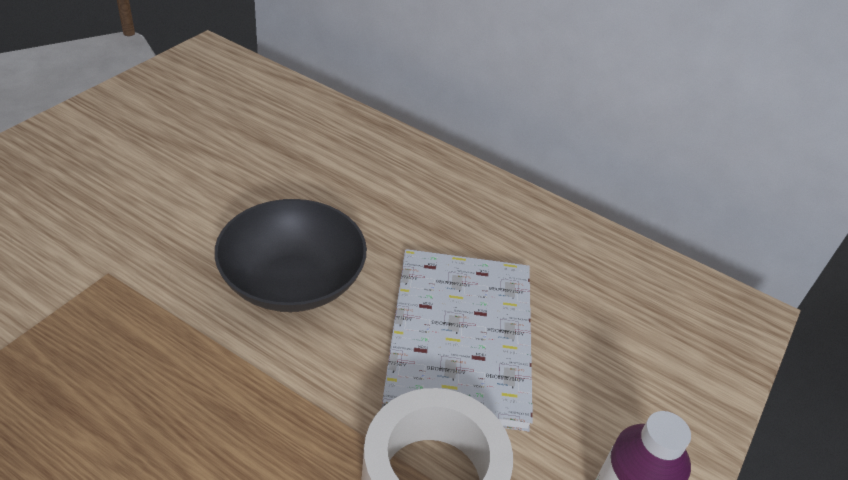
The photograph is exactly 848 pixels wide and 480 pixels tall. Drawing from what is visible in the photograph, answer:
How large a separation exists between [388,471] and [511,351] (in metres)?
0.184

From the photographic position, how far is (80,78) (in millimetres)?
1730

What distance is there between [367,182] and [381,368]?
0.836 ft

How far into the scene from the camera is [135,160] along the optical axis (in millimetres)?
832

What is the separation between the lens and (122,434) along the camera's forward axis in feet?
1.936

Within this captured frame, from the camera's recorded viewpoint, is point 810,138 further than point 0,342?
Yes

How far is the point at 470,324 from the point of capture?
0.692 m

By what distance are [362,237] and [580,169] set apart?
362 millimetres

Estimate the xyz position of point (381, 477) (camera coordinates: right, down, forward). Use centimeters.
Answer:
(-3.0, 16.8, 53.4)

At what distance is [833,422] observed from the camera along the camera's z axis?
5.944 feet

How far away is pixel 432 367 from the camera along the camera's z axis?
25.72 inches

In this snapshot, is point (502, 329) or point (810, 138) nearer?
point (502, 329)

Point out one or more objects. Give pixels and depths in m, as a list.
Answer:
- bottle (650, 451): 0.511 m
- book (464, 333): 0.684 m

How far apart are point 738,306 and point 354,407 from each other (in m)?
0.406

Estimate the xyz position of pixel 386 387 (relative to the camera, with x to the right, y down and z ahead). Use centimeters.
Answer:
(-3.2, 12.4, 63.4)

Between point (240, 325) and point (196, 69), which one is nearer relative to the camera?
point (240, 325)

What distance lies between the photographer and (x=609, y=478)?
1.785ft

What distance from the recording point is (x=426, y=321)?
690mm
